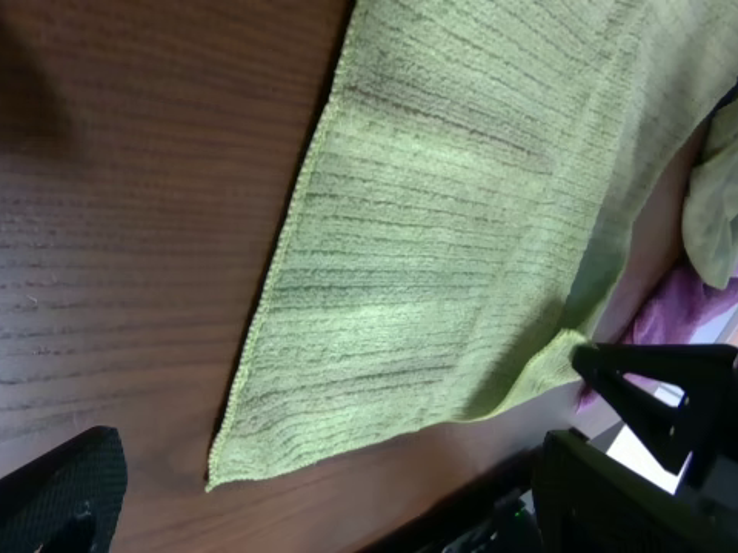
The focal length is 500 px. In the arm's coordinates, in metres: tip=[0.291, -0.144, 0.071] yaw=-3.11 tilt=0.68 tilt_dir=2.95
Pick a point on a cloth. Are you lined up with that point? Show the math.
Cloth: pixel (514, 109)
Where the gripper would land if lowered vertically: (150, 262)
Error right in the picture: about 0.169 m
Error up in the picture: about 0.019 m
Picture right, in the arm's axes = (cos(yaw), sin(yaw)) = (cos(-3.11), sin(-3.11)) = (-1.000, -0.032)
Picture up, in the arm's axes = (-sin(yaw), cos(yaw)) = (0.032, -1.000)
Move = error right * picture right + error up * picture up = 0.169 * (-1.000, -0.032) + 0.019 * (0.032, -1.000) = (-0.168, -0.024) m
Target = tip + move = (0.291, -0.144) + (-0.168, -0.024) = (0.123, -0.168) m
Distance to move = sqrt((-0.168)^2 + (-0.024)^2) = 0.170 m
Lined up (within 0.02 m)? 0.170 >= 0.02, so no
